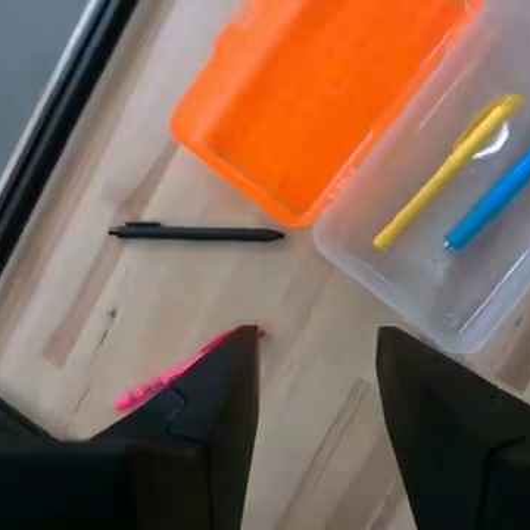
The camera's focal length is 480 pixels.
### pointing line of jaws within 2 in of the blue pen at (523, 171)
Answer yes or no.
no

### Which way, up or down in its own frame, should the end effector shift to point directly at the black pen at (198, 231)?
down

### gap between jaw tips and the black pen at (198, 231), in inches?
10.8

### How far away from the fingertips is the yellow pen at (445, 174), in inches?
10.2

